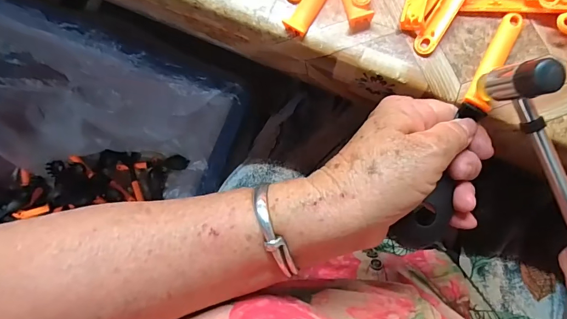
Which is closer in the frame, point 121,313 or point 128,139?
point 121,313

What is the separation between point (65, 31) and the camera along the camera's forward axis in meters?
0.566

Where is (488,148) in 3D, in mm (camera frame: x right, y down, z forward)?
(128, -7, 226)

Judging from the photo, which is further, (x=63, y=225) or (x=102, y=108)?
(x=102, y=108)

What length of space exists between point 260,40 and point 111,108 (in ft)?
1.705

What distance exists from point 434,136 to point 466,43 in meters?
0.092

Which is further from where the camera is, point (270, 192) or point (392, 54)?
point (392, 54)

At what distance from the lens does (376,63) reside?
0.247 m

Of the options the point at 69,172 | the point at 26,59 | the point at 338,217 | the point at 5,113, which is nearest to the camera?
the point at 338,217

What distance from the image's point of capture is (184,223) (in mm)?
207

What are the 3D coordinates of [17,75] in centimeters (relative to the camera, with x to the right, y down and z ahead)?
(-44.9, -14.5, 69.8)

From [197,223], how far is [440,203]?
0.141 metres

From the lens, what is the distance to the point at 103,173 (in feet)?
3.062

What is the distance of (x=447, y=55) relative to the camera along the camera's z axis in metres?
0.243

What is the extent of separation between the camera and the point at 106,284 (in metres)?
0.202

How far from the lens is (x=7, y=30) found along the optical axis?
25.60 inches

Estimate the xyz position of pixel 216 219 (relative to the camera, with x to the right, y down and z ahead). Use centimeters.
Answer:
(-3.3, 3.1, 20.5)

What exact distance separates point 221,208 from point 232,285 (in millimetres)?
43

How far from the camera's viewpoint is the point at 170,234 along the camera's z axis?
0.675 ft

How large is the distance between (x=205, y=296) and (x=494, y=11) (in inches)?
10.08

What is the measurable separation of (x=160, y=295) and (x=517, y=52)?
0.865 ft

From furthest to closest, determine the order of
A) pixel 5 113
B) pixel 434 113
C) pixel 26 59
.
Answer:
pixel 5 113 > pixel 26 59 > pixel 434 113

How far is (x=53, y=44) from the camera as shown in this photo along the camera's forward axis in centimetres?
60.9
